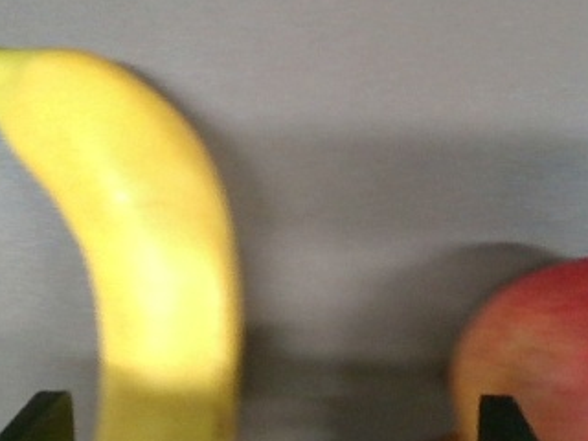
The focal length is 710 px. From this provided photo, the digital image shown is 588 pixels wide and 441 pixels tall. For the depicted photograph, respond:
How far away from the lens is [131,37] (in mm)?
206

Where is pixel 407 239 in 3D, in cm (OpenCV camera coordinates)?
(3.3, 0.5, 20.9)

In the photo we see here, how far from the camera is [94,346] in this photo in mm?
211

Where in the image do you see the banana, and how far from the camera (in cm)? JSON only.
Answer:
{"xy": [160, 271], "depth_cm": 17.3}

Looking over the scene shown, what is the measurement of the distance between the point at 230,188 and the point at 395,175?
49 millimetres

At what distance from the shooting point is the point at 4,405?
21.1 cm

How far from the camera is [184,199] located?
17.6cm

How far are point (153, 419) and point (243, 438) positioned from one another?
4.7 centimetres

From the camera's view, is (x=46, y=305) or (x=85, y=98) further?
(x=46, y=305)

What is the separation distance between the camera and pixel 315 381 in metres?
0.212

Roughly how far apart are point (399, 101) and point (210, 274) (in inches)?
3.04

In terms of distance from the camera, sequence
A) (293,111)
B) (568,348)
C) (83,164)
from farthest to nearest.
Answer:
(293,111) → (83,164) → (568,348)

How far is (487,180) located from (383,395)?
70 mm

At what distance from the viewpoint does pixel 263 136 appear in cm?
20.8

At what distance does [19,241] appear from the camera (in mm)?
209

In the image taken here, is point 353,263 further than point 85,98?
Yes

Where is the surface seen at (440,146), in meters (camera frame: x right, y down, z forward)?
(0.043, -0.022, 0.208)

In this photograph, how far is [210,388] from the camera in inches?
6.87
